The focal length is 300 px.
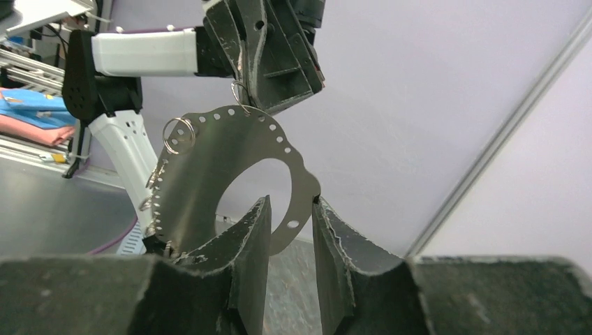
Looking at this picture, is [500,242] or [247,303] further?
[500,242]

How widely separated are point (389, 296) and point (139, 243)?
656mm

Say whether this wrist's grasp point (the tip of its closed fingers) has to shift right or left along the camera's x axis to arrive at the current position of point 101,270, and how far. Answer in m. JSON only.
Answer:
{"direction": "left", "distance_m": 0.019}

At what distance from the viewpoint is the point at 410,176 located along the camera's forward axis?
2.921ft

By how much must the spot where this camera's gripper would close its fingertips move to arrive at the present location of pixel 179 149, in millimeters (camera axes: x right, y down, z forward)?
(-64, -28, 24)

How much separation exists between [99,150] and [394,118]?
0.739 m

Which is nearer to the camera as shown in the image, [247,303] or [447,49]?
[247,303]

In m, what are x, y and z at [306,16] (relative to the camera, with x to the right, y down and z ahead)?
(0.012, -0.155, 0.306)

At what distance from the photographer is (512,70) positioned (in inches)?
30.42

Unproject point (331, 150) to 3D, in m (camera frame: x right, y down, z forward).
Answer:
(0.101, -0.049, 0.815)

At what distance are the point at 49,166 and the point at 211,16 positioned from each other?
25.98 inches

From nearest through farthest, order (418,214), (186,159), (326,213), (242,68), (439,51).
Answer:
(326,213) < (186,159) < (242,68) < (439,51) < (418,214)

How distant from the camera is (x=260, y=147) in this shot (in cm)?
18.0

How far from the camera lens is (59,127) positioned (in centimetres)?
77.0

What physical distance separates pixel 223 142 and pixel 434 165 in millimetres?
839

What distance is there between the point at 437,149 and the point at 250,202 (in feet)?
1.804

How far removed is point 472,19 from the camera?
700mm

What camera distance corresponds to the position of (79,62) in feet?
1.371

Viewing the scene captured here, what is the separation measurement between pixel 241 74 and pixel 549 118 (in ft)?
2.847

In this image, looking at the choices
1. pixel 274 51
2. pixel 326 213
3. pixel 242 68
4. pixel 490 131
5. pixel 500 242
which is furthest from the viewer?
pixel 490 131

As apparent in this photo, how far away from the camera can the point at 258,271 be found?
0.312ft

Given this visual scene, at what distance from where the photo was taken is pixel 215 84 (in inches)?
27.02

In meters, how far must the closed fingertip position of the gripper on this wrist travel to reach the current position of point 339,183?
0.730

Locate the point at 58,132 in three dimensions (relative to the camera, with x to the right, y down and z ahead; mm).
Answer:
(-594, -90, 754)

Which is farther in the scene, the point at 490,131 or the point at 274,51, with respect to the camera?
the point at 490,131

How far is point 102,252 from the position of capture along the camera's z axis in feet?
1.800

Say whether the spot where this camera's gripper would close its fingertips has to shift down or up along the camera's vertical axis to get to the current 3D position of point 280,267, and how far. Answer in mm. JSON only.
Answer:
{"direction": "down", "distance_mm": 218}
